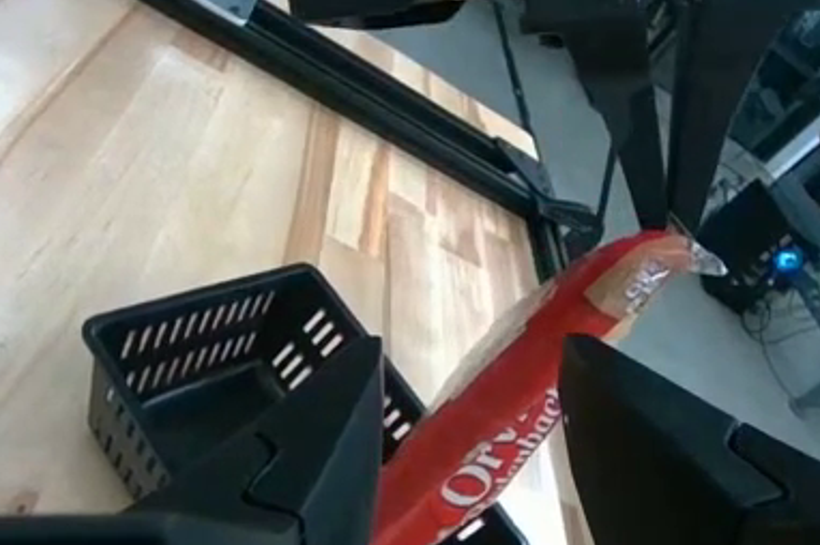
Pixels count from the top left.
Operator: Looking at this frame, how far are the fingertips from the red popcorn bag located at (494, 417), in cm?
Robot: About 7.3 cm.
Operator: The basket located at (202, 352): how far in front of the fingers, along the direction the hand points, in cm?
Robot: About 16.1 cm.
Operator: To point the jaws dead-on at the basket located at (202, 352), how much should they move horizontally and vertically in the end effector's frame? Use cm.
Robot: 10.2 cm to the left; 8.3 cm down.
